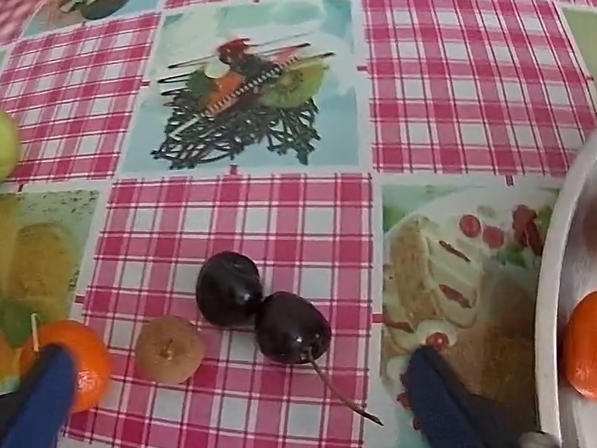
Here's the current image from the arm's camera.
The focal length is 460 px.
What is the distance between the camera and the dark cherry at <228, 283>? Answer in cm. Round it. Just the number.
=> 16
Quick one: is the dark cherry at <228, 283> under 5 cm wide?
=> yes
